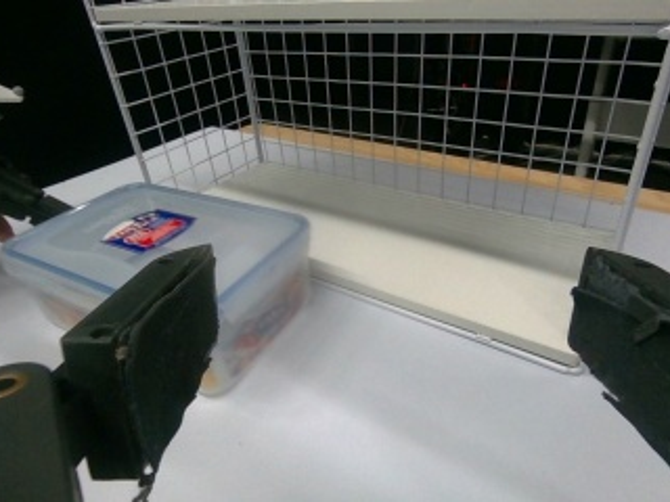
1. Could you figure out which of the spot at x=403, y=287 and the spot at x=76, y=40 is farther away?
spot at x=76, y=40
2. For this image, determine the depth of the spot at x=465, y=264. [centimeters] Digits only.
34.7
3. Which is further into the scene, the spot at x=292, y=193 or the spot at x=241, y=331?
spot at x=292, y=193
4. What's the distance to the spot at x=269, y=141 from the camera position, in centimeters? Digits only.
61.6
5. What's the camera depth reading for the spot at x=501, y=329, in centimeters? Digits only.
28.4
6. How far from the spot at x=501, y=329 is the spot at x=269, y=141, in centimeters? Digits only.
43.2
